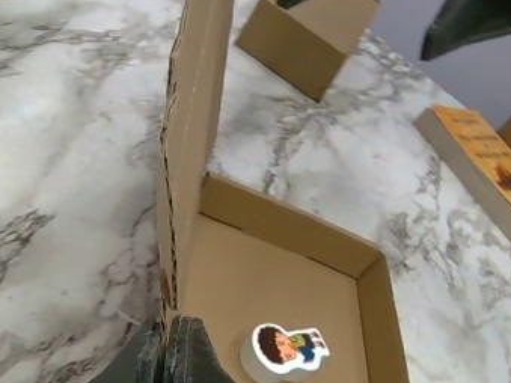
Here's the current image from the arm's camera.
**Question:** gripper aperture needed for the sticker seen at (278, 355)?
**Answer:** 2.9 centimetres.

